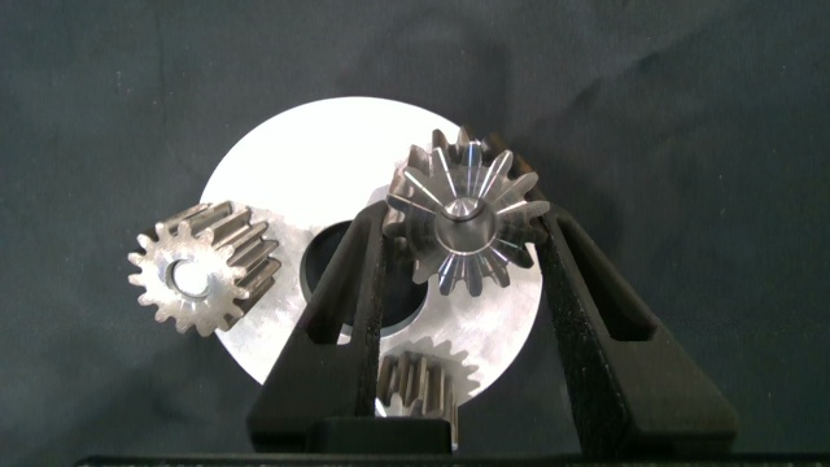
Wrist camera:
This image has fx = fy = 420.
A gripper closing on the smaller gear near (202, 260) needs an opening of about 4 cm.
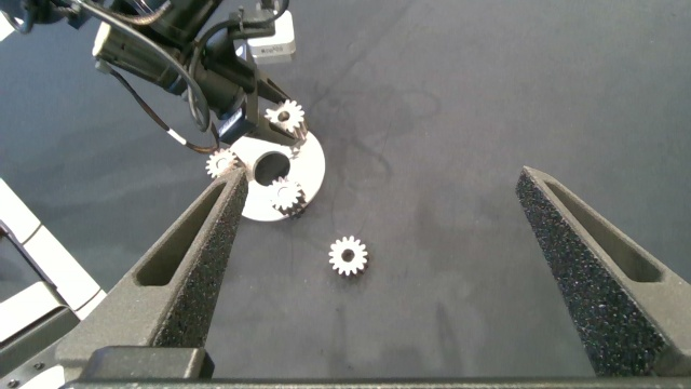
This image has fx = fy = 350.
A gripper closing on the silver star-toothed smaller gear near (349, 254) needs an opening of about 4 cm.
